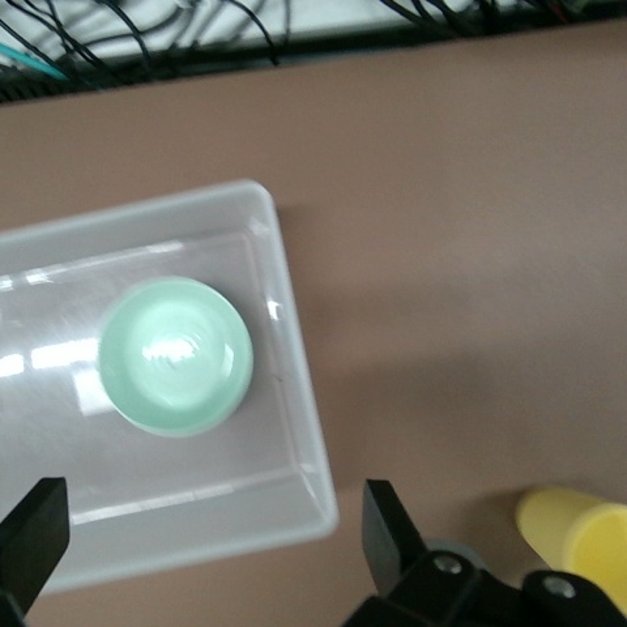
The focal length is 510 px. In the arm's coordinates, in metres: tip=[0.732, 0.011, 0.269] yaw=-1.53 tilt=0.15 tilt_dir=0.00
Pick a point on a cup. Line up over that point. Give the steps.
Cup: pixel (601, 541)
Spot straight below the gripper: (234, 410)
Gap right in the image ≈ 0.289 m
Gap up in the image ≈ -0.106 m
Image right, in the arm's axes = (cos(yaw), sin(yaw)) = (cos(-1.53), sin(-1.53)) = (0.041, -0.999)
Image up, in the arm's axes = (-sin(yaw), cos(yaw)) = (0.999, 0.041)
Move = gap right × image right + gap up × image up = 0.289 × (0.041, -0.999) + (-0.106) × (0.999, 0.041) = (-0.094, -0.293) m
New position = tip + move = (0.732, 0.011) + (-0.094, -0.293) = (0.638, -0.282) m
Distance to move = √((-0.094)² + (-0.293)²) = 0.308 m
Lined up before moving (within 0.02 m)? 0.308 ≥ 0.02, so no
